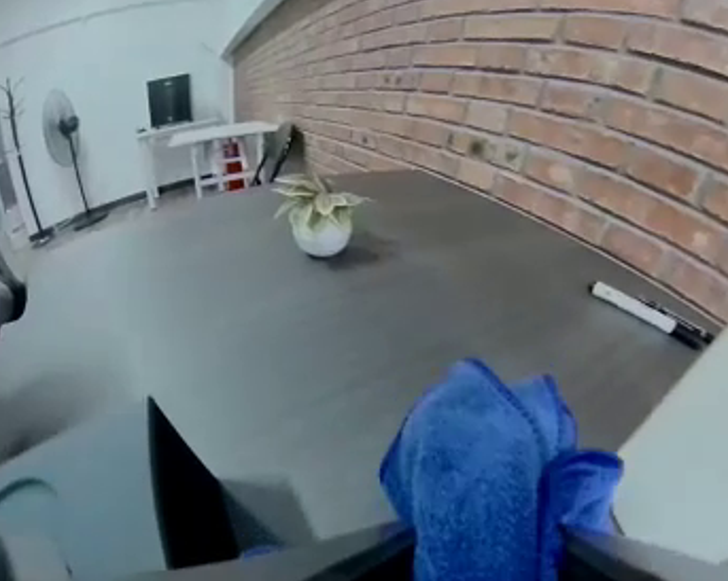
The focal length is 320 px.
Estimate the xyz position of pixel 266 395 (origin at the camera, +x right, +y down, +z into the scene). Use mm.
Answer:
(-67, 66, 214)

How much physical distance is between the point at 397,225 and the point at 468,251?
0.378 feet

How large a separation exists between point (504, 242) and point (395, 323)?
242 mm

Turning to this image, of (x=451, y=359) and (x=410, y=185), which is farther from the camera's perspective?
(x=410, y=185)

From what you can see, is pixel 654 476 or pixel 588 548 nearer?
pixel 588 548

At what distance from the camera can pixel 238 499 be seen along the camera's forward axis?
0.153 m

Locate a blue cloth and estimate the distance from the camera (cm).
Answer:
(472, 459), 7.9 cm

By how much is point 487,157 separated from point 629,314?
449 millimetres

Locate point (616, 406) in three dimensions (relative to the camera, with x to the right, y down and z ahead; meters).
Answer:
(0.178, 0.079, 0.170)

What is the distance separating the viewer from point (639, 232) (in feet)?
1.159

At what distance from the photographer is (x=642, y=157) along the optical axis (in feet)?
1.100

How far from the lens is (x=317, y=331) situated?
26.8cm

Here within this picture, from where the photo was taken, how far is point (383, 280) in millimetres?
334

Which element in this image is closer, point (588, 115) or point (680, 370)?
point (680, 370)

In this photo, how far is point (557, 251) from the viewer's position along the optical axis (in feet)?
1.330

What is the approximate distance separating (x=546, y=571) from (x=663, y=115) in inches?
20.74

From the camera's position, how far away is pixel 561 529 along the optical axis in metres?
0.056

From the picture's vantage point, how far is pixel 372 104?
976mm
